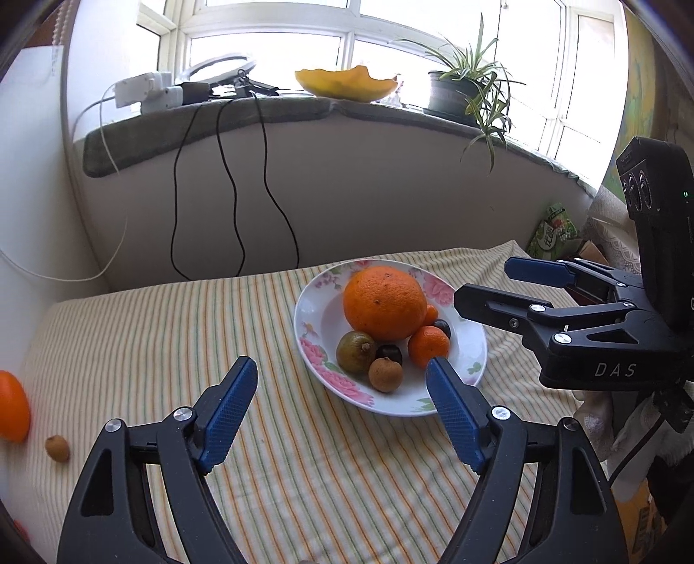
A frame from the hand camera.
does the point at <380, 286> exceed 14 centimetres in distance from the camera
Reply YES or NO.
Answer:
YES
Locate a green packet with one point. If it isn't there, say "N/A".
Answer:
<553, 237>
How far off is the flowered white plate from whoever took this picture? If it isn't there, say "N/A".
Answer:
I'd say 20.8 centimetres.
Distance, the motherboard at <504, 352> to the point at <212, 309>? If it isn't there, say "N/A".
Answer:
N/A
